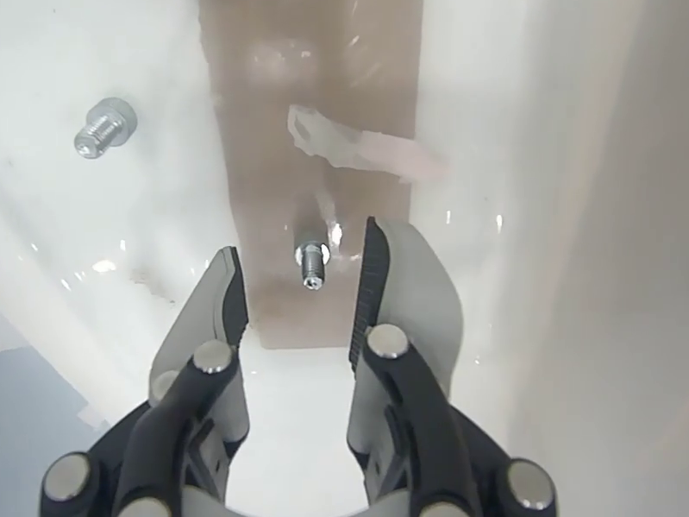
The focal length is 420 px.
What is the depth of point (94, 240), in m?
0.153
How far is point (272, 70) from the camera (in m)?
0.115
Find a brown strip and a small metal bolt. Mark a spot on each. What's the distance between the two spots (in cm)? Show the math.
Brown strip: pixel (335, 47), depth ≈ 11.2 cm
Small metal bolt: pixel (109, 122), depth ≈ 11.8 cm
Offset across the image ≈ 6.7 cm
Depth offset = 11.8 − 11.2 = 0.6 cm
Straight-line distance = √(offset across the image² + depth offset²) = √(6.7² + 0.6²) = 6.7 cm
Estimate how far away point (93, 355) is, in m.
0.193
